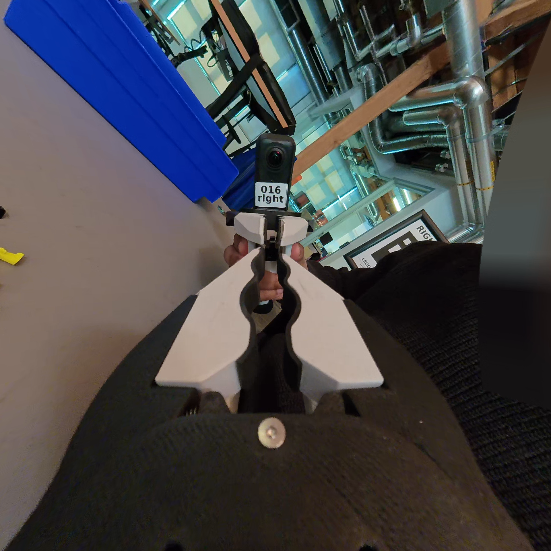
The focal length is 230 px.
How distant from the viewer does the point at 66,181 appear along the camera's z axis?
199 millimetres

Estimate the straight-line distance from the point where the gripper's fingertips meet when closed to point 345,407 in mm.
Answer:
106

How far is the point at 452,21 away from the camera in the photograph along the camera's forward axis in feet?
6.12

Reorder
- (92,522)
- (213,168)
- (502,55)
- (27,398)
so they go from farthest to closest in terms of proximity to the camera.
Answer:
(502,55) → (213,168) → (27,398) → (92,522)

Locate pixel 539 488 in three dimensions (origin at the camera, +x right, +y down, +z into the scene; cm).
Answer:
(15.9, 12.8, 13.9)

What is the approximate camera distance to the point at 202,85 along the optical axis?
14.993ft

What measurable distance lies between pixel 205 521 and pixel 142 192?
33.3cm

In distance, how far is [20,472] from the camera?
94 mm

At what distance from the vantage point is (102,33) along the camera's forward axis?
0.26m

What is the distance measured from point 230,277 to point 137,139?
1.161 feet

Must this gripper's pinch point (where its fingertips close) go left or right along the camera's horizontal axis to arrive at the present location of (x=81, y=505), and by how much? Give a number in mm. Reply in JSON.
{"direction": "left", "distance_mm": 34}

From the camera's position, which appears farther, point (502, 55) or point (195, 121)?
point (502, 55)

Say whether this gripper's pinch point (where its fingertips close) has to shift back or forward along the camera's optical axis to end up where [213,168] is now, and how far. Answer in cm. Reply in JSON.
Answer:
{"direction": "forward", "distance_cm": 23.0}

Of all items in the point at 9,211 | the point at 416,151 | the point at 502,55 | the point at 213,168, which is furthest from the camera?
the point at 416,151

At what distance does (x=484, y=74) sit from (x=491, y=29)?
0.35m

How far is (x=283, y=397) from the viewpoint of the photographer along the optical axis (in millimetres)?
217

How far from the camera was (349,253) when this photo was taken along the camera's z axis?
0.87 meters

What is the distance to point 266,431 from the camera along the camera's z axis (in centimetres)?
5.2

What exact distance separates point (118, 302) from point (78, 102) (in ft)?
0.93

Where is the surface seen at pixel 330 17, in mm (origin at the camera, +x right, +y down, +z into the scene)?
(856, -4021, 3601)

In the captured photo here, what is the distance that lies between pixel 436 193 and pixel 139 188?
3.44m

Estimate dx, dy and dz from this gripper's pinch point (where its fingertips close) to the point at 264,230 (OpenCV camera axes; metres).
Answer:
(-0.008, -0.016, 0.004)

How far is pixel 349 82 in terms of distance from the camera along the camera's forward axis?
4.12 metres

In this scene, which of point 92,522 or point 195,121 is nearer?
point 92,522

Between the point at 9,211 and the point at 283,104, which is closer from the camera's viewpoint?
the point at 9,211

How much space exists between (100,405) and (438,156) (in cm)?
413.9

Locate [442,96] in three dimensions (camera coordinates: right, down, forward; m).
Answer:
(1.539, -1.650, 2.135)
